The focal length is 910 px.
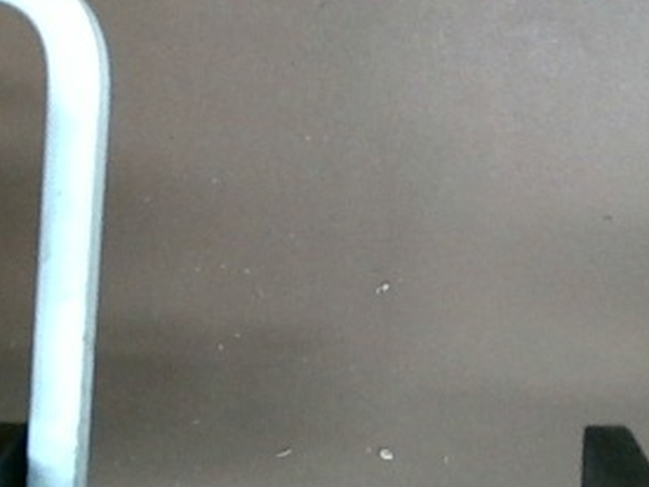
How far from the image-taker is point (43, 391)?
5.47 inches

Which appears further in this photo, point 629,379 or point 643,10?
point 629,379

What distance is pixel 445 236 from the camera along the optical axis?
0.294 m

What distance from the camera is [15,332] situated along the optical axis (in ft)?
0.966

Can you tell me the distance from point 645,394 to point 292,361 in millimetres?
117

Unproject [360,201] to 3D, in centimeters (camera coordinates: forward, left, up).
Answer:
(29.1, -1.2, 1.4)

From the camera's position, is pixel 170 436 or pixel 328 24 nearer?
pixel 328 24

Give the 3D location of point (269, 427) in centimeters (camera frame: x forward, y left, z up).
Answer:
(30.3, 1.7, -5.8)

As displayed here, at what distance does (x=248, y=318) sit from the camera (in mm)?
296

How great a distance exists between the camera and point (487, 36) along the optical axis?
284 millimetres

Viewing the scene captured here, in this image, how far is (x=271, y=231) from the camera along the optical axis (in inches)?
11.50

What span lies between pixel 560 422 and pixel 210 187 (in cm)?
13.8

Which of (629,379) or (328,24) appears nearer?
(328,24)

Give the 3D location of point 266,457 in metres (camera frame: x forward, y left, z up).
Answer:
(0.304, 0.018, -0.068)

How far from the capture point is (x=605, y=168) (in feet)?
0.958

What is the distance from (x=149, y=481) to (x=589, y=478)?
0.611ft

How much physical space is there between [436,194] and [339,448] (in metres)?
0.088

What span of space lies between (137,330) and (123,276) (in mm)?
18

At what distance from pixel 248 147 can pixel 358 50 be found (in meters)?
0.046

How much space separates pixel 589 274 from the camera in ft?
0.977

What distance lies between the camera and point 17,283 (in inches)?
11.50
